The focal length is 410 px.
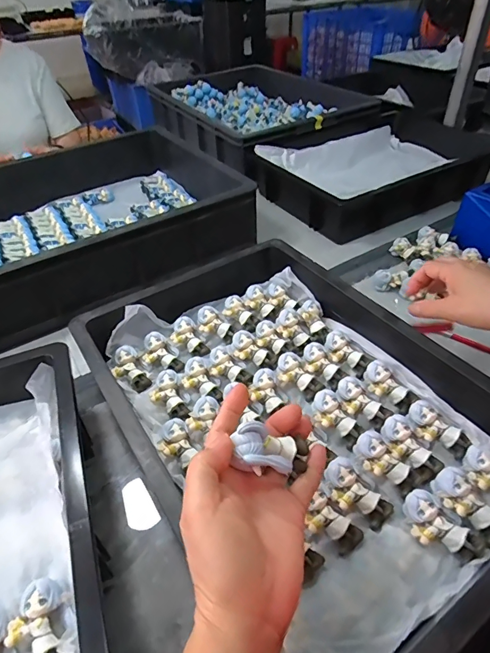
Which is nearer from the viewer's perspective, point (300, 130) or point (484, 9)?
point (484, 9)

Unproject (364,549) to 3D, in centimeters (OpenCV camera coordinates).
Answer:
(9.8, 18.2, 33.3)

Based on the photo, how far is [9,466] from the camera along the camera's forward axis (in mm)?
403

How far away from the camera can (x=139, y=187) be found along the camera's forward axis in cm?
91.2

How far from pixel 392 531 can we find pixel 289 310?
0.902ft

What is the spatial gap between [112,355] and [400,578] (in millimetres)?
376

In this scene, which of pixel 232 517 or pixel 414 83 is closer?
pixel 232 517

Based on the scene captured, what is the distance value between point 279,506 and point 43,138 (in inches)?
49.79

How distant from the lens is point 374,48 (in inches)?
70.92

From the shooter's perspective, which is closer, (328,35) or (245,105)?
(245,105)

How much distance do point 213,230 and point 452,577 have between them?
552 millimetres

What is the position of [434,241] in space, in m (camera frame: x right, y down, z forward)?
(0.313, -0.141, 0.672)

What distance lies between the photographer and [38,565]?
337 mm

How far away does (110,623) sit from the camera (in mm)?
331

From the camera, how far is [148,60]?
1.857m

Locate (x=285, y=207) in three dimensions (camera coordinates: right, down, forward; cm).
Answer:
(8.3, -24.6, 84.1)

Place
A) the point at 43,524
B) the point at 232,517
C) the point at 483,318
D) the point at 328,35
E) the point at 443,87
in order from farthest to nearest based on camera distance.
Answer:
the point at 328,35 → the point at 443,87 → the point at 483,318 → the point at 43,524 → the point at 232,517

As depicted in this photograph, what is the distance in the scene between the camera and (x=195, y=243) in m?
0.677

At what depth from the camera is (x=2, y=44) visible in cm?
100.2

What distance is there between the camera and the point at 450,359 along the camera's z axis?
0.410 m

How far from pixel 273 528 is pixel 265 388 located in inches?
8.03

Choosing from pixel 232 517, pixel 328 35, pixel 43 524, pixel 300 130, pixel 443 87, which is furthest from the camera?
pixel 328 35

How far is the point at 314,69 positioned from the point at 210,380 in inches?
88.86
